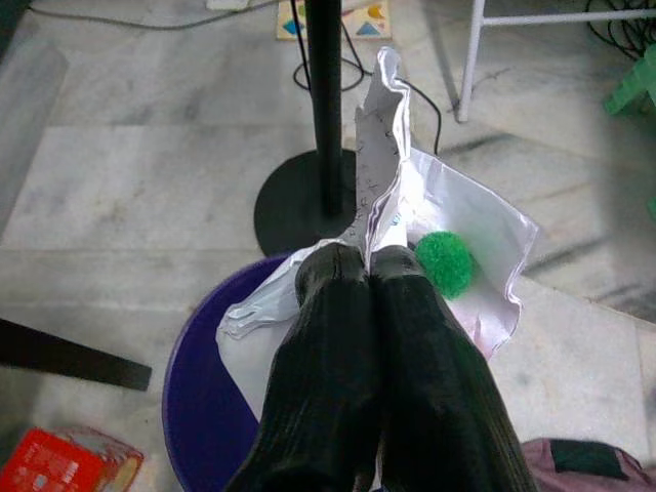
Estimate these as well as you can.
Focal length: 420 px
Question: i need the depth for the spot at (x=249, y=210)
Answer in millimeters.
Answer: Depth: 808 millimetres.

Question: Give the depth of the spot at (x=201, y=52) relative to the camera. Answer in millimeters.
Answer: Somewhere near 970 millimetres.

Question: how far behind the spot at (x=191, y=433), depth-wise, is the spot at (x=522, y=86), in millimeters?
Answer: By about 517 millimetres.

